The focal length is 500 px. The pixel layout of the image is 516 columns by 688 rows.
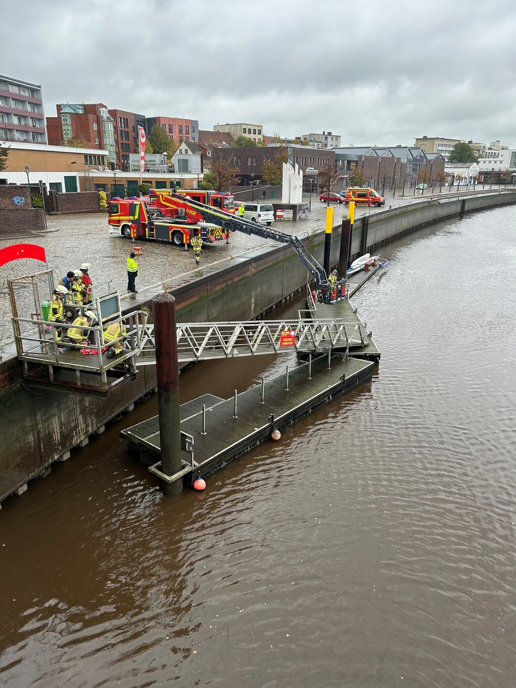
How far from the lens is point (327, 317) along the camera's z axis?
75.4ft

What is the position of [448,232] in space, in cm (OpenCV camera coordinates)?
(2302, -1351, 5997)

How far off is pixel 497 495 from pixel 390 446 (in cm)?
299

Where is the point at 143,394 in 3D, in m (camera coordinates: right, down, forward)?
(-3.71, 1.62, 15.97)

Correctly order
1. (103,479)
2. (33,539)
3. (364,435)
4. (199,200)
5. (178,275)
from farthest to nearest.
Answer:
(199,200)
(178,275)
(364,435)
(103,479)
(33,539)

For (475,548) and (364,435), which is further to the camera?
(364,435)

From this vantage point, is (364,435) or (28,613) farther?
(364,435)

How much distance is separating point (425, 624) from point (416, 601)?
1.54ft

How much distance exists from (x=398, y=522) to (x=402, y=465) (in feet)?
7.67

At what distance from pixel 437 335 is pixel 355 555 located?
1559 centimetres

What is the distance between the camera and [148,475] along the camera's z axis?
1227cm

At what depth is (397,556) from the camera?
1024 centimetres

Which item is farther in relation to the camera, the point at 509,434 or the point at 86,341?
the point at 509,434

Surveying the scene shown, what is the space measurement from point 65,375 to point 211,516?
4621mm

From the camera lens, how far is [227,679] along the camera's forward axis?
25.5 feet

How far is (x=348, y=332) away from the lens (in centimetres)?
2094

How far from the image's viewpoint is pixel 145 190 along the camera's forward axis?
158ft

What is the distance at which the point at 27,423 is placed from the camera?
1114cm

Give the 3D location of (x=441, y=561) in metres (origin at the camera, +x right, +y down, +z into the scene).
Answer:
(3.77, 4.48, 10.19)

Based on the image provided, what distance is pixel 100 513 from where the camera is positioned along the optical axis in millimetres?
11016

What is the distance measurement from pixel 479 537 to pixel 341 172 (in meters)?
76.5

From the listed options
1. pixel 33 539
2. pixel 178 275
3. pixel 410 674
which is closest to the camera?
pixel 410 674

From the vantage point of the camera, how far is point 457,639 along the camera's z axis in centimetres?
856
